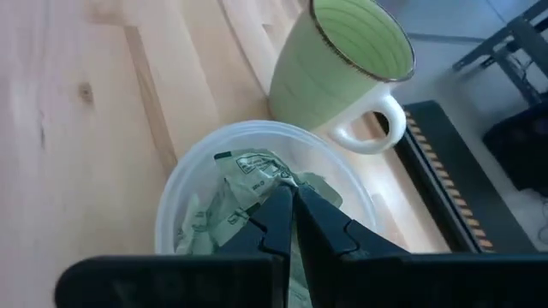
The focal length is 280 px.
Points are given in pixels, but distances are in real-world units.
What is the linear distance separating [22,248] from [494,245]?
2127 millimetres

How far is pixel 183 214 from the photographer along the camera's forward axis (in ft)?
0.38

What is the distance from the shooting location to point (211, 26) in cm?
28.0

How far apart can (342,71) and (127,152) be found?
0.499 feet

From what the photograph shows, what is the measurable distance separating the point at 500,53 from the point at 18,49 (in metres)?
3.24

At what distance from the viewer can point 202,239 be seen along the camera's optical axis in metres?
0.11

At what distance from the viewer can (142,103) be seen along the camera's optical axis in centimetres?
21.2

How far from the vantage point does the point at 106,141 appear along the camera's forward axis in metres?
0.19

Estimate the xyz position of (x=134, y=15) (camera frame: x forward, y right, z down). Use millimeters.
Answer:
(246, -123, -122)

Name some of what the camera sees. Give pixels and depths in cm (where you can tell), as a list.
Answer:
- clear cup [190,181]
- sachet [249,167]: 12.3 cm

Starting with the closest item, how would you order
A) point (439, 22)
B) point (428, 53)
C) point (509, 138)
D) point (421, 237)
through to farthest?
1. point (421, 237)
2. point (509, 138)
3. point (428, 53)
4. point (439, 22)

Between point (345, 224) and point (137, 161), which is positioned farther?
point (137, 161)

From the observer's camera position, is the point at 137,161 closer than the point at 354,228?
No

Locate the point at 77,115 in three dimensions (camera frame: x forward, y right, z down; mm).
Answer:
(189, -133, -26)

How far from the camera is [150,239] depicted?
0.568ft

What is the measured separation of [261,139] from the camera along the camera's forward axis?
14.0 cm

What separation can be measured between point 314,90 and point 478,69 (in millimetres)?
3232

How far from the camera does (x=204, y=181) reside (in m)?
0.12
